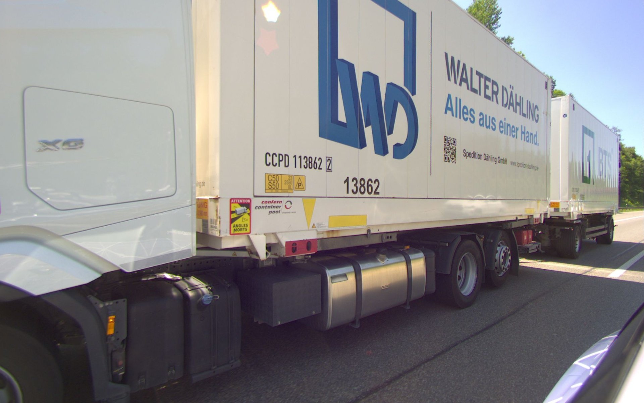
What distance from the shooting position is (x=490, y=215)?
510 cm

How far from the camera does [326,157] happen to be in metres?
2.83

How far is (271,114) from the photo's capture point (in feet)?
8.43

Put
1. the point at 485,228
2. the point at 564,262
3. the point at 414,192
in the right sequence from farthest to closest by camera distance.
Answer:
the point at 564,262 > the point at 485,228 > the point at 414,192

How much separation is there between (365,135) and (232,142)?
54.6 inches

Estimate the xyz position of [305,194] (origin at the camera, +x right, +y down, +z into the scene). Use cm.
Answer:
(-10, -2, 273)

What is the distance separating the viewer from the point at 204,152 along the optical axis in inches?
87.7

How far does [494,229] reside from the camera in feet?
18.4

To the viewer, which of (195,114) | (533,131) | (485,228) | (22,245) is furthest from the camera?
(533,131)

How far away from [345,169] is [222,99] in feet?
4.04

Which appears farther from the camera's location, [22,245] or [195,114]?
[195,114]

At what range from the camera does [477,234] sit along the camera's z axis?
514 cm

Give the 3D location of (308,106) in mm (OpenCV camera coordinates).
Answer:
(-81, -730, 2790)

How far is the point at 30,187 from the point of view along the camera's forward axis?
5.50 ft

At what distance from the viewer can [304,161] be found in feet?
9.01

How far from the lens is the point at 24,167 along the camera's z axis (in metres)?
1.69

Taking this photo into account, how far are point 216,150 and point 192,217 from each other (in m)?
0.46

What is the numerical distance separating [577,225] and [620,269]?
5.69 feet

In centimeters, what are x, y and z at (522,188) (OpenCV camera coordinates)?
(362, -15, 589)

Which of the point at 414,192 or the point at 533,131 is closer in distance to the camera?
the point at 414,192

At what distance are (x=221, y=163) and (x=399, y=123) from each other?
207 cm

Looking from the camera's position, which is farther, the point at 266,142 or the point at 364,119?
the point at 364,119

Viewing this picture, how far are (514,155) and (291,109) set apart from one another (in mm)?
4658
